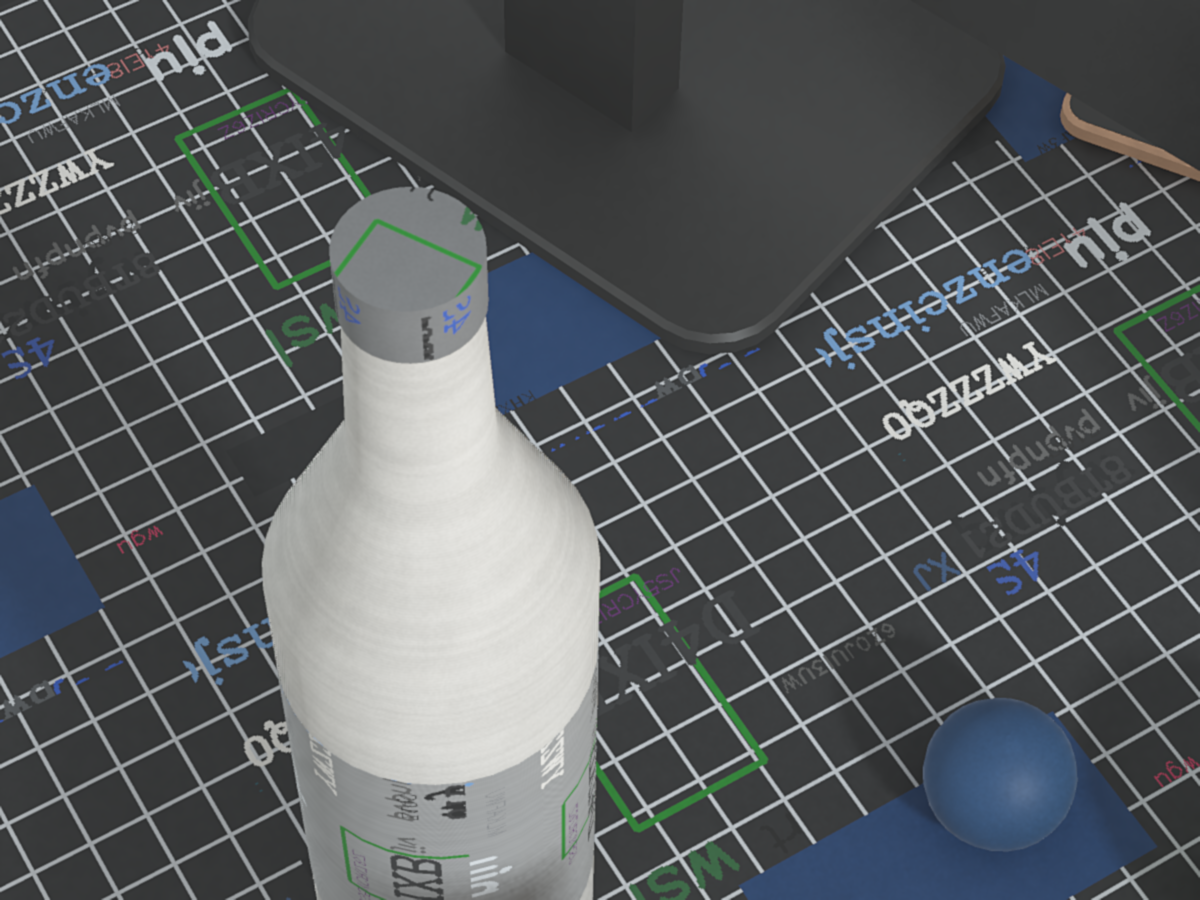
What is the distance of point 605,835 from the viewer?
803 mm

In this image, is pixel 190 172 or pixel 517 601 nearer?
pixel 517 601

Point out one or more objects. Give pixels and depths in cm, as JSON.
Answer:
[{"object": "bottle", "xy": [434, 596], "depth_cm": 59.8}]

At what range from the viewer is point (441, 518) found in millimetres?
587

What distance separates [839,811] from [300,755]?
0.646ft

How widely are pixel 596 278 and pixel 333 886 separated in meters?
0.254

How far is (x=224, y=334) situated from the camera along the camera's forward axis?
2.946ft

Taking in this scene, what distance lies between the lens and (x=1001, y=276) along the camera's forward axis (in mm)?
914

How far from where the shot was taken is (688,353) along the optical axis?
89.6 cm

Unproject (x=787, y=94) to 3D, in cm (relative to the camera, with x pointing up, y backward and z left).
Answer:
(11.9, -94.3, -6.3)

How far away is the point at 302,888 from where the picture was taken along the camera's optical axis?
793 millimetres

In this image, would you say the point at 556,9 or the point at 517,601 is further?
the point at 556,9

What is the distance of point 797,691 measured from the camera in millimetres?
829

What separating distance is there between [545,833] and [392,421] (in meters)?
0.162

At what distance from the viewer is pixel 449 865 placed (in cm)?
68.0

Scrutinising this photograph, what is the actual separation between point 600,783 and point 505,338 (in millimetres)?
160

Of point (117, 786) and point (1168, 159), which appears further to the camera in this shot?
point (1168, 159)

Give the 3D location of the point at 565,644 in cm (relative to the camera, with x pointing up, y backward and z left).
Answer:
(-4.3, -62.3, 0.8)
